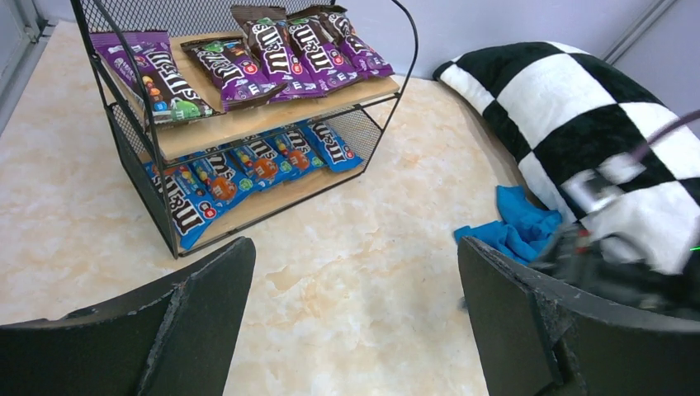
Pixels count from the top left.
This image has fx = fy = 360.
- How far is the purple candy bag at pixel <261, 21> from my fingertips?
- Distance is 32.7 cm.
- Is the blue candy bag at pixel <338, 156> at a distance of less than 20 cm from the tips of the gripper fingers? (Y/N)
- N
